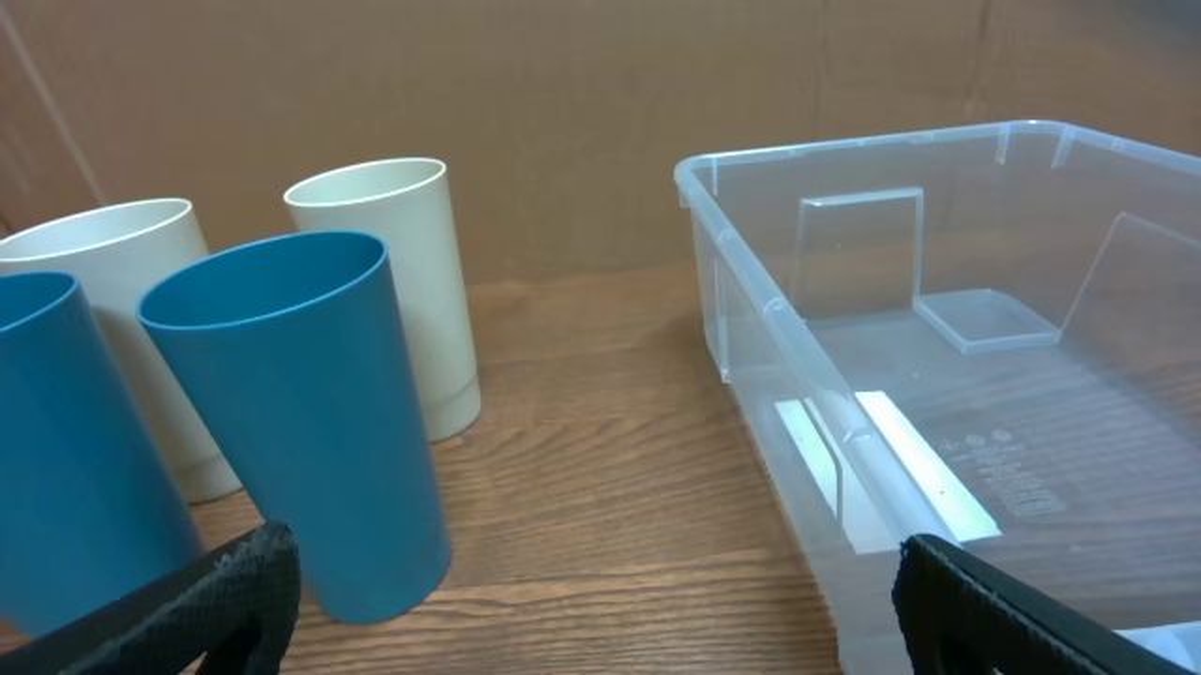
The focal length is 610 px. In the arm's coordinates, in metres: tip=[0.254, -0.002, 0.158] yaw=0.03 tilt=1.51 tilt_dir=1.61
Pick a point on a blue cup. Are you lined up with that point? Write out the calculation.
Blue cup: pixel (269, 319)
Where the gripper would land if it went straight down: below the image
Error right in the image ≈ -0.111 m
Error up in the image ≈ 0.110 m
Image right, in the arm's axes = (cos(yaw), sin(yaw)) = (cos(0.03), sin(0.03)) = (1.000, 0.030)
Image up, in the arm's axes = (-sin(yaw), cos(yaw)) = (-0.030, 1.000)
Move = error right × image right + error up × image up = -0.111 × (1.000, 0.030) + 0.110 × (-0.030, 1.000) = (-0.114, 0.107) m
New position = tip + move = (0.254, -0.002) + (-0.114, 0.107) = (0.140, 0.105) m
Length of the move = √((-0.114)² + 0.107²) = 0.156 m
Lined up (within 0.02 m)? 0.156 ≥ 0.02, so no
